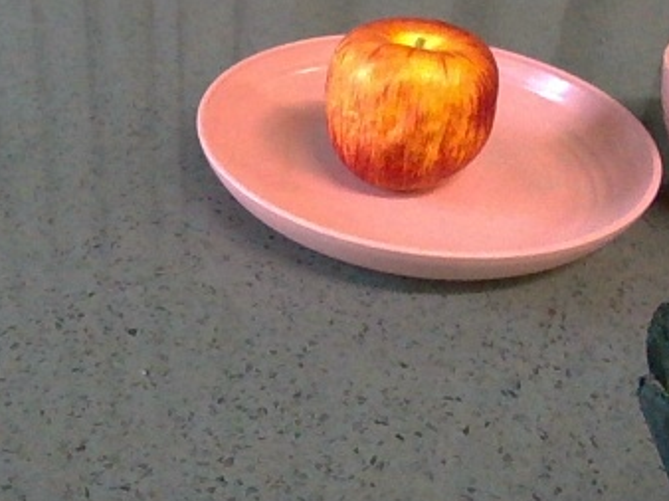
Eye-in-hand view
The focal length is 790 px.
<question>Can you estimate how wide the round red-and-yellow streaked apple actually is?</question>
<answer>2.6 inches</answer>
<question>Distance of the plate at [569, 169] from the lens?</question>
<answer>13.6 inches</answer>
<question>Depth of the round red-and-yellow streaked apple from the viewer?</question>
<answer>11.5 inches</answer>
